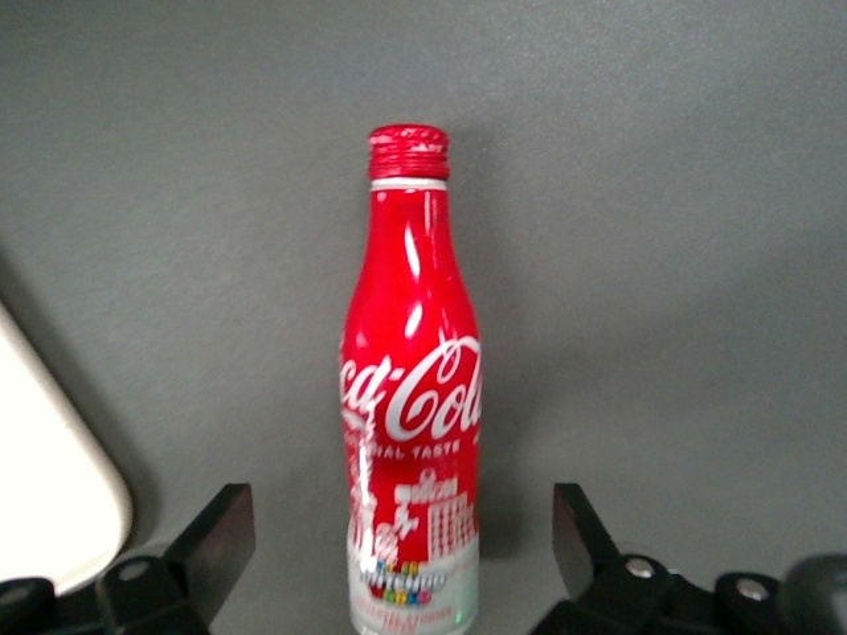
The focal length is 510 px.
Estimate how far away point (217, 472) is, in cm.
22.9
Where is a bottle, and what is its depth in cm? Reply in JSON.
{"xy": [408, 423], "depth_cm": 16.4}
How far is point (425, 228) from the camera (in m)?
0.167
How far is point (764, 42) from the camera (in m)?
0.186
